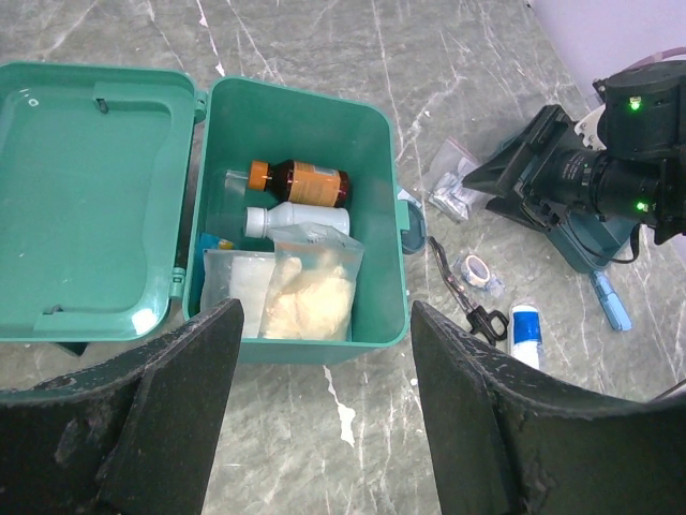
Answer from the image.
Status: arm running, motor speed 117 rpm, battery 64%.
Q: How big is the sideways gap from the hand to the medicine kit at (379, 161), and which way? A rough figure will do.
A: right by 3 centimetres
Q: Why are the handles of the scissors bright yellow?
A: They aren't; the handles are black.
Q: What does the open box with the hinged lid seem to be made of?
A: It seems to be made of plastic.
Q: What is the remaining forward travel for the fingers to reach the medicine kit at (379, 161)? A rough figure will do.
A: 23 centimetres
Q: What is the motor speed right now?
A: 117 rpm
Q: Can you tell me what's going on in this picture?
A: An open green box holding bottles and clear bags sits on a grey marbled surface, with black grippers in view and scissors and other small items lying nearby.
